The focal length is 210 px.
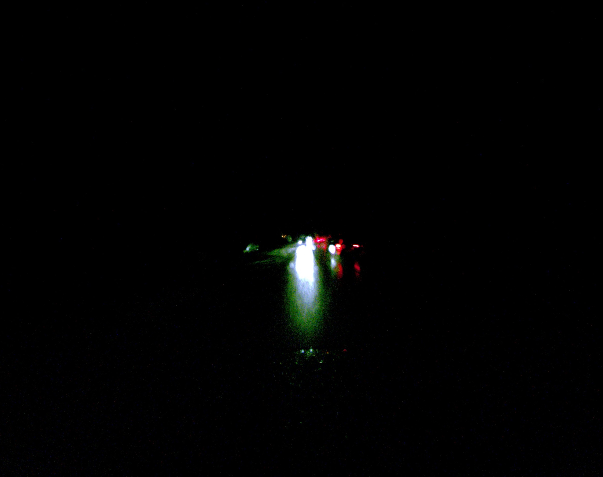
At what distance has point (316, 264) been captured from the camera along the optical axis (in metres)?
13.1

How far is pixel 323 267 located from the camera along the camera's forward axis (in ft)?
39.0

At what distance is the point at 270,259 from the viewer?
18071mm

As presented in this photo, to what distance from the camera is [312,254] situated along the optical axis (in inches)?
825

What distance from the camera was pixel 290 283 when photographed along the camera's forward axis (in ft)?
26.6

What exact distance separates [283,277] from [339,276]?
247 cm

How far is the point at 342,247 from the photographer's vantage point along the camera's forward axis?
46.9 feet

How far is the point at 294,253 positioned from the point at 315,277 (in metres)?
13.9

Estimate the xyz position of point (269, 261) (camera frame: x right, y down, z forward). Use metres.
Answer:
(-2.54, 1.59, 16.41)

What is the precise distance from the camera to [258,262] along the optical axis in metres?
16.4

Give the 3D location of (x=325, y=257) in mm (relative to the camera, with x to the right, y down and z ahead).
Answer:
(1851, 1381, 17127)

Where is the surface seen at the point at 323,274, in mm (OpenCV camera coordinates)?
(982, 1541, 9841)

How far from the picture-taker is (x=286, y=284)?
316 inches

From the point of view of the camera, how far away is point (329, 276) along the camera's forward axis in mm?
9195
